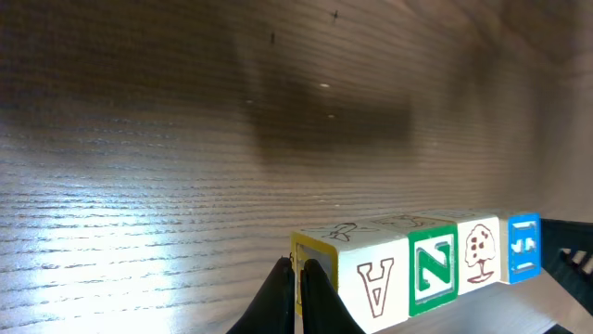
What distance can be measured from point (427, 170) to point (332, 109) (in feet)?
0.368

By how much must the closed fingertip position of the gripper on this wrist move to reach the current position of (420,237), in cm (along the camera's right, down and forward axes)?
(4.4, -0.9, 1.1)

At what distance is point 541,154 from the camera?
0.354 m

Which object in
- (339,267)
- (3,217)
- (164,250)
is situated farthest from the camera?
(164,250)

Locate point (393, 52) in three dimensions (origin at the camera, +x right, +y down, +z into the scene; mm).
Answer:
(58, -71, 184)

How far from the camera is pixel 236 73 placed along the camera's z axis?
5.42 inches

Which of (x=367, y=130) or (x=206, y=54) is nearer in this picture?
(x=206, y=54)

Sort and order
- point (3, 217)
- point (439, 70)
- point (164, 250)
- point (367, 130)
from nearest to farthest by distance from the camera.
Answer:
point (3, 217) → point (164, 250) → point (367, 130) → point (439, 70)

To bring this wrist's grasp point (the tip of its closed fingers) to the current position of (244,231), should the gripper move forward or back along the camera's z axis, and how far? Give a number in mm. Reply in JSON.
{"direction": "forward", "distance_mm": 68}

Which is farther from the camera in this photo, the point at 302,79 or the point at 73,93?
the point at 302,79

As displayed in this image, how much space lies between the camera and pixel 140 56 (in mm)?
116

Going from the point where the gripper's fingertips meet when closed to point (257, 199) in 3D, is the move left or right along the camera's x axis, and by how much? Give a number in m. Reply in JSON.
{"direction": "left", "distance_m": 0.021}

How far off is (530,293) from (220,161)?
0.585m

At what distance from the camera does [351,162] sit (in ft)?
0.629

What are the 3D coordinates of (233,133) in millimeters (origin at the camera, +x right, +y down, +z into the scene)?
(-31, -17, 145)

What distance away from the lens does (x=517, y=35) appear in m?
0.253

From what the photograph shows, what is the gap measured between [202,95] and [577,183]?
580 millimetres

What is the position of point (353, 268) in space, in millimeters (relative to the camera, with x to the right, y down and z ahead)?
(16, 30, 89)

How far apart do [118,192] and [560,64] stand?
41.2 cm

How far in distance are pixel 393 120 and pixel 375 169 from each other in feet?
0.114

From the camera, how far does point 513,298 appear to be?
0.451 m

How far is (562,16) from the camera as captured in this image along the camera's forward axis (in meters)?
0.284

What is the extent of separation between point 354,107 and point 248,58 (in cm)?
7.1

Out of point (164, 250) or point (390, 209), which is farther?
point (390, 209)

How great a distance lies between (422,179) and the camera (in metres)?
0.237

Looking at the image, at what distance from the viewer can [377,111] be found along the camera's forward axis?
19.1cm

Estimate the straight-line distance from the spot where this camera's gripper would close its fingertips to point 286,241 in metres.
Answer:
0.087
